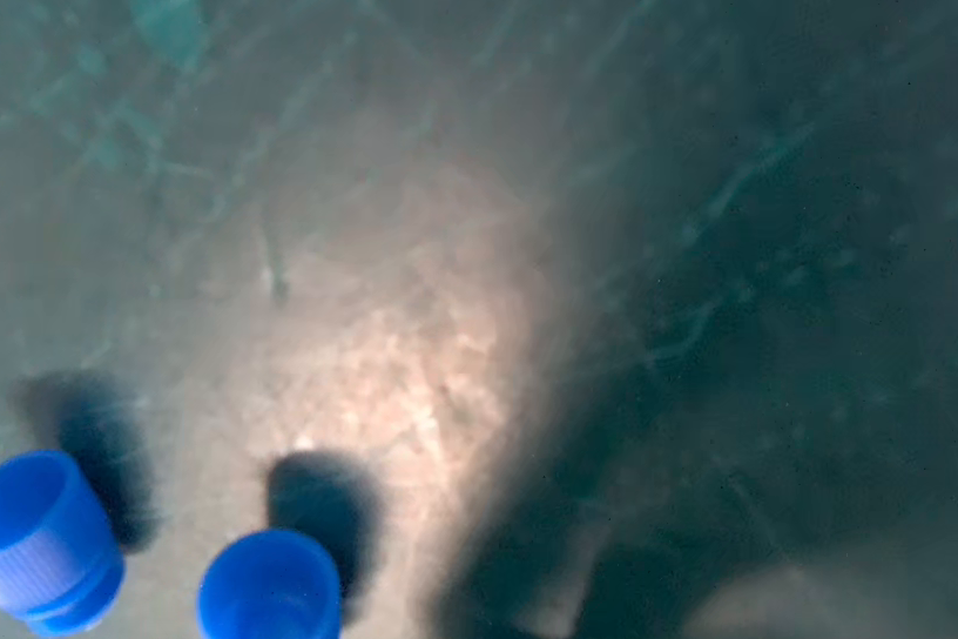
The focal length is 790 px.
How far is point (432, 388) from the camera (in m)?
0.078
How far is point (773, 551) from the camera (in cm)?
7.5
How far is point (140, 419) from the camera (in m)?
0.094
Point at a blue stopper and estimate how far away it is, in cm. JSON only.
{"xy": [272, 582], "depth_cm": 8.8}
